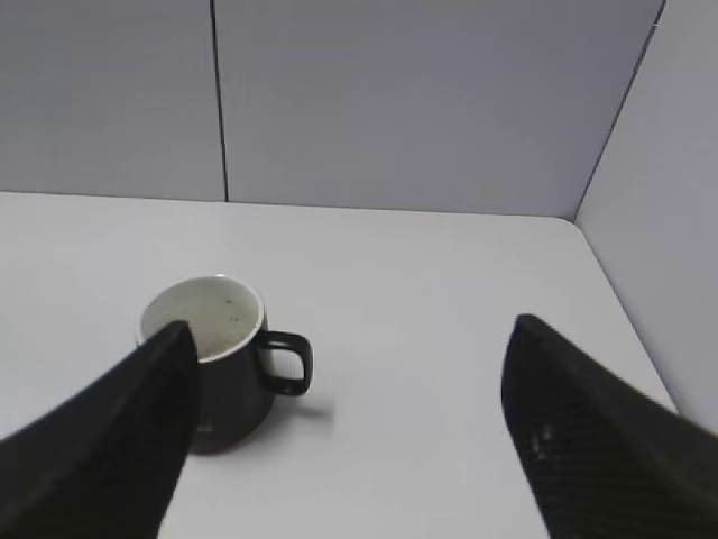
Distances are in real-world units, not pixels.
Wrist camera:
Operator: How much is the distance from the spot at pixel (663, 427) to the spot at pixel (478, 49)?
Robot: 47 centimeters.
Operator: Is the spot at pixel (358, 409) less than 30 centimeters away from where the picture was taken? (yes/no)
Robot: No.
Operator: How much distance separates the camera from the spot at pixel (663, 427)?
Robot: 8 centimeters.
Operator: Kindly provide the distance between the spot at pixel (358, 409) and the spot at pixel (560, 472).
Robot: 32 centimeters.
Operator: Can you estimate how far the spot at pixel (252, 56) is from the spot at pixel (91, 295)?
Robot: 26 centimeters.
